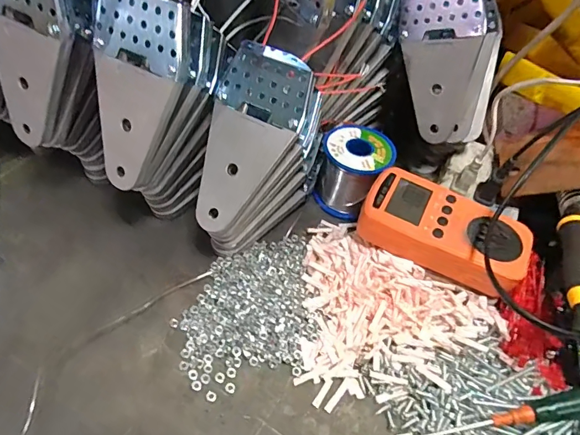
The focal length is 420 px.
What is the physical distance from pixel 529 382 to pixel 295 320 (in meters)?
0.175

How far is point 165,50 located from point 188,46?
0.016 meters

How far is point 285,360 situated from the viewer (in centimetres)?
31.7

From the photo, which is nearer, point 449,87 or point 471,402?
point 471,402

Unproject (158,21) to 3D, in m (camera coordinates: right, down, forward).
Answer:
(-0.082, -0.121, 0.258)

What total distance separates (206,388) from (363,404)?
115 millimetres

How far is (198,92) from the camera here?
304 millimetres

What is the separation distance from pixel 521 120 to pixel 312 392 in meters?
0.339

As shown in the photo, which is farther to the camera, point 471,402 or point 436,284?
point 436,284

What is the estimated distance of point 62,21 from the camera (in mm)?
264

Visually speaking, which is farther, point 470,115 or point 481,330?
point 470,115

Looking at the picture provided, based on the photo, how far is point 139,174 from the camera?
0.306 m

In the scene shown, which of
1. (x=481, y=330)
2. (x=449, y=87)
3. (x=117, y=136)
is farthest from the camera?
(x=449, y=87)

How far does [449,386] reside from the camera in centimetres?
30.9

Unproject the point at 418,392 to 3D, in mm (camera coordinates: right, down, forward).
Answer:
(94, 129, 313)

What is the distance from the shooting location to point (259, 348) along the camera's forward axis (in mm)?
319

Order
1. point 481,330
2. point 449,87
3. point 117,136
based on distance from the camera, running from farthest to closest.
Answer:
point 449,87 → point 481,330 → point 117,136

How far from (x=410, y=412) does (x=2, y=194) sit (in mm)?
394

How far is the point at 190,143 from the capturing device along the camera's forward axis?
344 millimetres

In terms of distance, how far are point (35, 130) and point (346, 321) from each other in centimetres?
28.1

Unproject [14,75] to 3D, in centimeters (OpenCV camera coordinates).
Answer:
(-19.6, -10.1, 29.1)

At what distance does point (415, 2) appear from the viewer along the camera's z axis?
361 mm

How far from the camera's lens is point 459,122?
0.401 metres
